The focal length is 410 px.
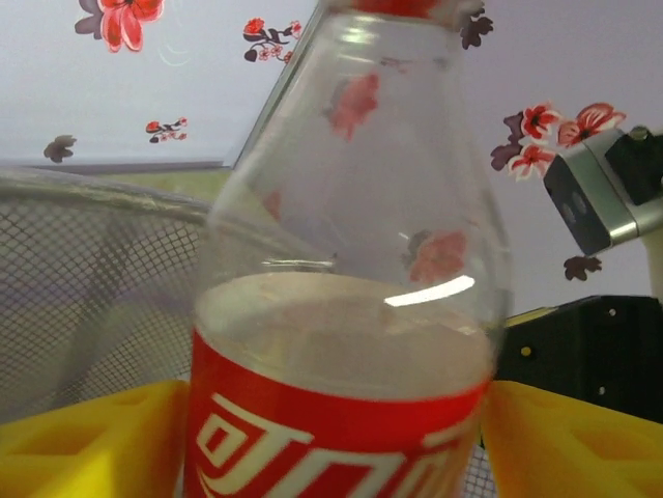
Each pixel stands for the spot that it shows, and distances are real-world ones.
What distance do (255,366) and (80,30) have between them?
19.08 inches

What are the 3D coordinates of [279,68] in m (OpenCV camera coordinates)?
(-0.083, -0.283, 0.640)

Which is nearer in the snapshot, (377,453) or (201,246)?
(377,453)

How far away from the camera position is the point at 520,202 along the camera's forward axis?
52.4 centimetres

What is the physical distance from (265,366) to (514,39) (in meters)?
0.559

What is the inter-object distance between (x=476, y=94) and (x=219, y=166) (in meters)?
0.428

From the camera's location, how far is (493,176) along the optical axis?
536 millimetres

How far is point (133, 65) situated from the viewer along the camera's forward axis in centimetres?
47.6

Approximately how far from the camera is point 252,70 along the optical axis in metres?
0.604

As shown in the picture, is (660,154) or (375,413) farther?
(660,154)

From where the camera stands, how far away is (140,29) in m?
0.451

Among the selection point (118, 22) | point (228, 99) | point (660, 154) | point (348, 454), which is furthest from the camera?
point (228, 99)

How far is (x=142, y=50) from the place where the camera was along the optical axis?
0.470m

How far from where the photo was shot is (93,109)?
0.482 meters

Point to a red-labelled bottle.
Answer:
(342, 332)

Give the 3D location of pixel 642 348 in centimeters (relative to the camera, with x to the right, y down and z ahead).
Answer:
(9.5, 3.0, 12.3)

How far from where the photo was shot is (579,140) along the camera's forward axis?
1.559 ft

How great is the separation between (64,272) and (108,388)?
0.061 m
